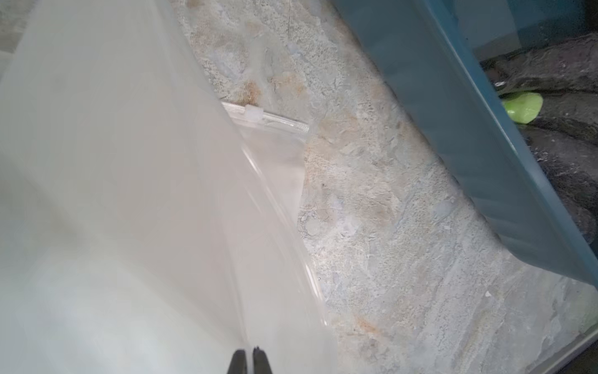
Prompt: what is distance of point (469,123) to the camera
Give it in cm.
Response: 17.9

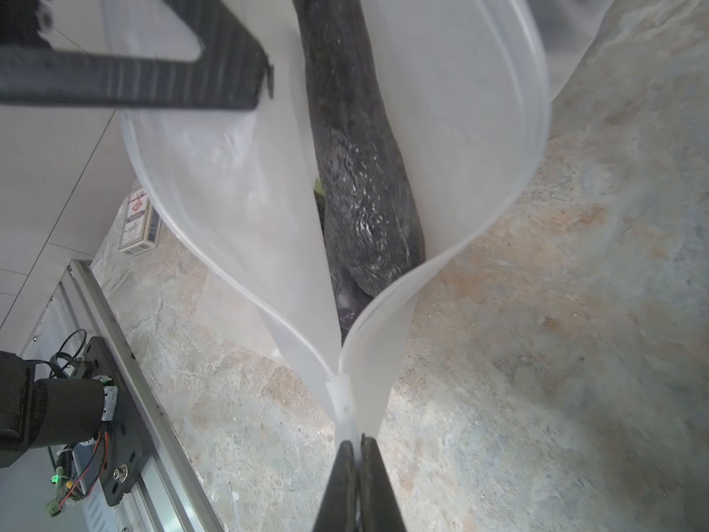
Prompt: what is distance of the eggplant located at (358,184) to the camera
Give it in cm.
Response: 12.1

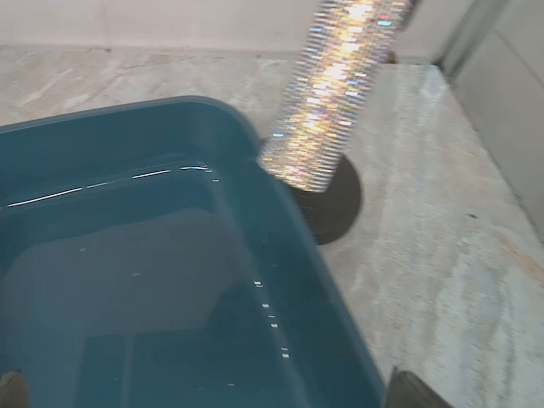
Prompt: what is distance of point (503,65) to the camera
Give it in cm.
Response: 46.0

